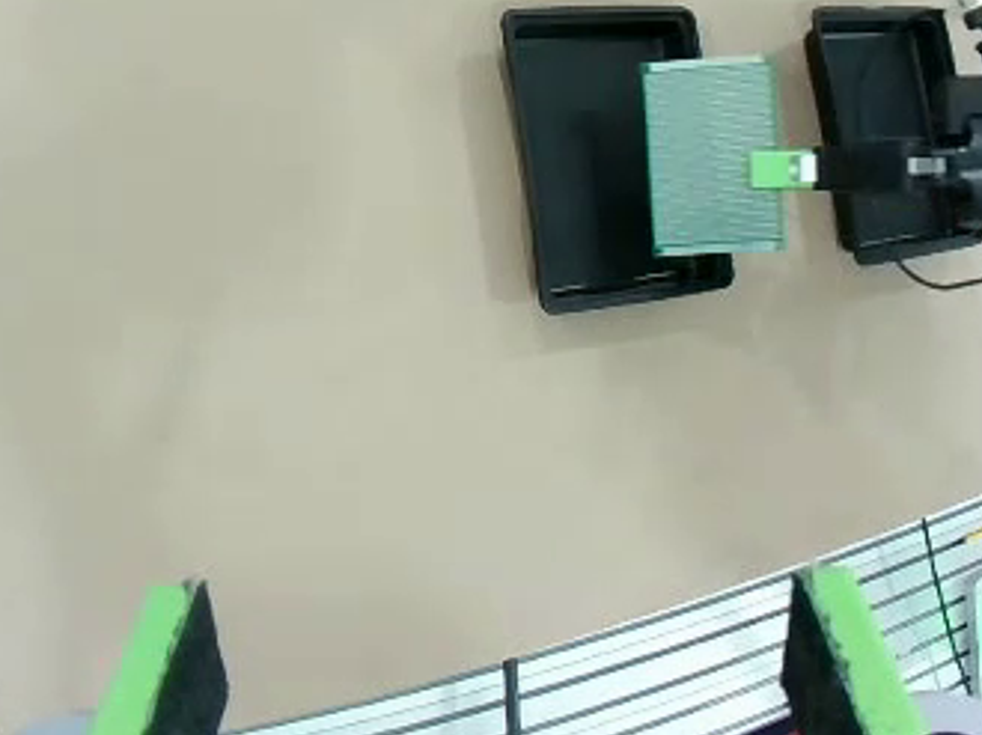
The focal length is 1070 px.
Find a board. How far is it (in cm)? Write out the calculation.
Position in the image: (712, 156)
Opposite edges: (707, 62), (721, 255)
Span in pixels = √((721 − 707)² + (255 − 62)²) = 194 px
True span ≈ 11.7 cm
Depth = focal length × true span / span in pixels = 1070 × 11.7 / 194 = 64.5 cm
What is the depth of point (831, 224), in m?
0.763
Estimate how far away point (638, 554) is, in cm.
68.2
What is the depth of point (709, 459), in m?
0.708
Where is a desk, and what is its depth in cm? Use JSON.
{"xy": [206, 138], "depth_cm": 59.8}
